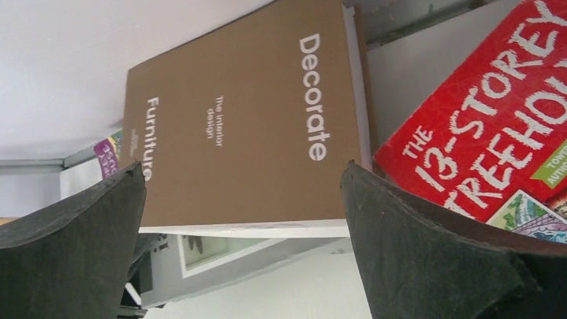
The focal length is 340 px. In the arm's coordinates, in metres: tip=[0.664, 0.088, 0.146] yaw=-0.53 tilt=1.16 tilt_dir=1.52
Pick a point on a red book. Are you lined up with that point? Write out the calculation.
Red book: pixel (494, 129)
Where the gripper would land if lowered vertically: (328, 164)
Error right in the image ≈ 0.075 m
Error up in the image ≈ 0.017 m
Image right, in the arm's axes = (cos(yaw), sin(yaw)) = (cos(-0.53), sin(-0.53)) = (0.863, -0.506)
Image up, in the arm's axes = (-sin(yaw), cos(yaw)) = (0.506, 0.863)
Move = error right × image right + error up × image up = 0.075 × (0.863, -0.506) + 0.017 × (0.506, 0.863) = (0.073, -0.023) m
New position = tip + move = (0.664, 0.088) + (0.073, -0.023) = (0.737, 0.065) m
Length of the move = √(0.073² + (-0.023)²) = 0.077 m
Lined up (within 0.02 m)? 0.077 ≥ 0.02, so no
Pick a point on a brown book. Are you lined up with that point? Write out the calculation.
Brown book: pixel (241, 98)
Where the gripper would land if lowered vertically: (328, 164)
Error right in the image ≈ -0.068 m
Error up in the image ≈ 0.045 m
Image right, in the arm's axes = (cos(yaw), sin(yaw)) = (cos(-0.53), sin(-0.53)) = (0.863, -0.506)
Image up, in the arm's axes = (-sin(yaw), cos(yaw)) = (0.506, 0.863)
Move = error right × image right + error up × image up = -0.068 × (0.863, -0.506) + 0.045 × (0.506, 0.863) = (-0.036, 0.073) m
New position = tip + move = (0.664, 0.088) + (-0.036, 0.073) = (0.628, 0.161) m
Length of the move = √((-0.036)² + 0.073²) = 0.081 m
Lined up (within 0.02 m)? 0.081 ≥ 0.02, so no
